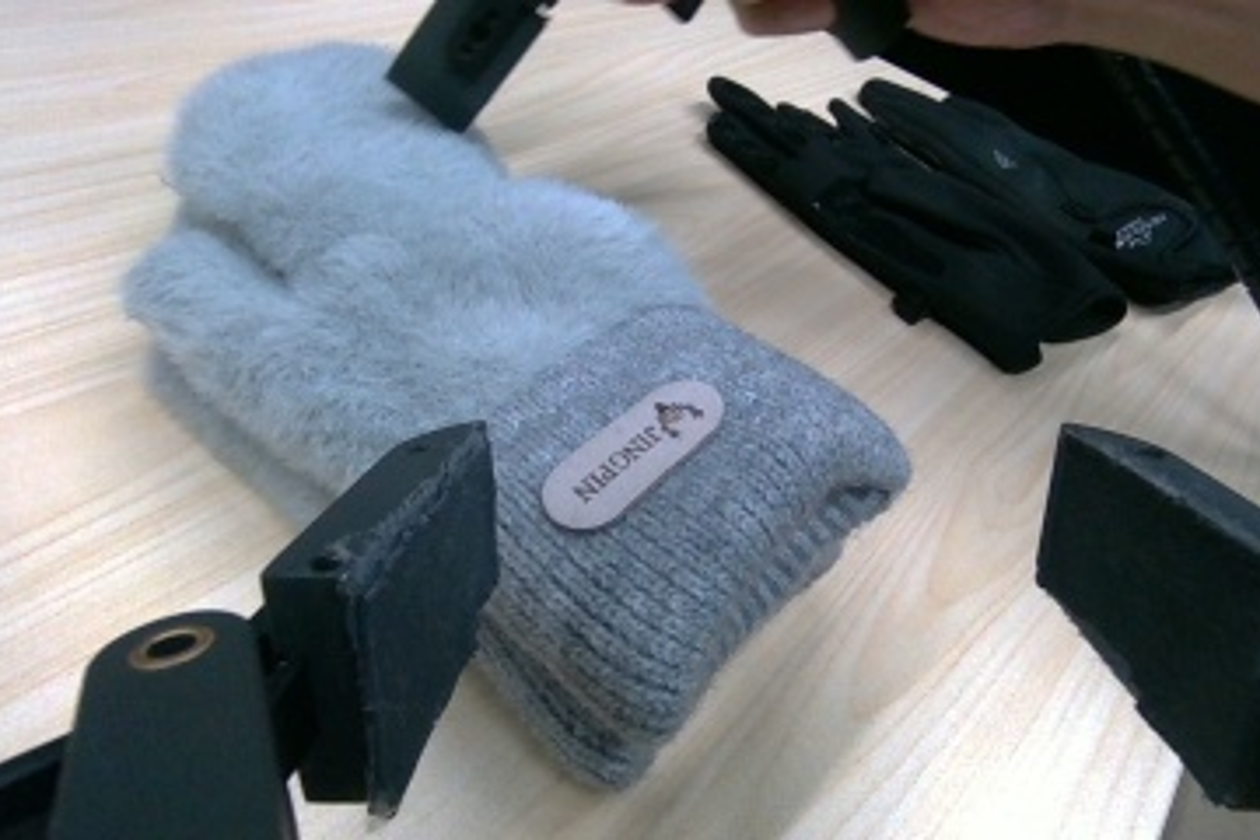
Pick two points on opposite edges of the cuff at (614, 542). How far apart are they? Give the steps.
Actual size ≈ 8.9 cm
Edge pixels: (490, 678), (786, 356)
Apparent size = √((786 − 490)² + (678 − 356)²) = 437 px
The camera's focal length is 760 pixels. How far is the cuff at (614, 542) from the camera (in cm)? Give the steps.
Depth = focal length × actual size / apparent size = 760 × 8.9 / 437 = 15.5 cm
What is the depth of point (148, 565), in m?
0.168
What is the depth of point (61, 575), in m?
0.163
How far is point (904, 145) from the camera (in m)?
0.402
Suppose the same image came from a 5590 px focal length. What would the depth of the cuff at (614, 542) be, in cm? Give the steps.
Depth = focal length × actual size / apparent size = 5590 × 8.9 / 437 = 113.8 cm
